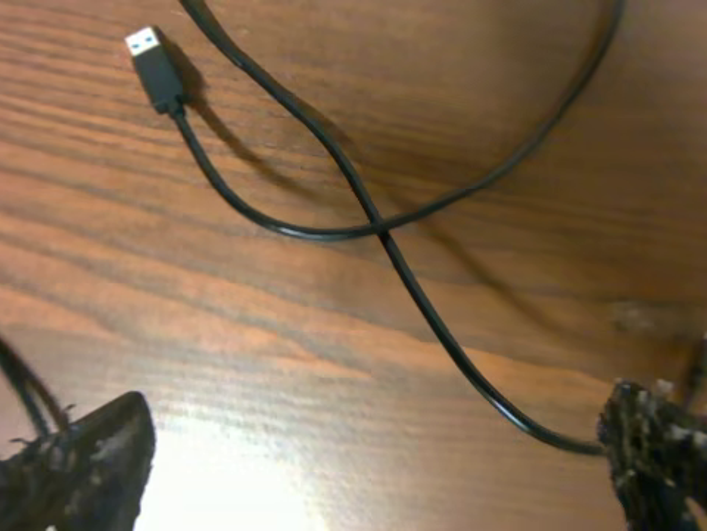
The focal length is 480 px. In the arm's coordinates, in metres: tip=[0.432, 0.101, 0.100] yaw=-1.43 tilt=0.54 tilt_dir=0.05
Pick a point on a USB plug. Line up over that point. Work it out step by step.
USB plug: pixel (156, 71)
Going straight down, the gripper lands at: (352, 375)
Offset right in the picture ≈ -0.081 m
Offset up in the picture ≈ 0.122 m
Picture right, in the arm's axes = (cos(yaw), sin(yaw)) = (cos(-1.43), sin(-1.43)) = (0.140, -0.990)
Picture up, in the arm's axes = (-sin(yaw), cos(yaw)) = (0.990, 0.140)
Move = offset right · picture right + offset up · picture up = -0.081 · (0.140, -0.990) + 0.122 · (0.990, 0.140) = (0.109, 0.097) m
New position = tip + move = (0.432, 0.101) + (0.109, 0.097) = (0.541, 0.198) m
Length of the move = √(0.109² + 0.097²) = 0.146 m
Lined up already (within 0.02 m)? 0.146 ≥ 0.02, so no
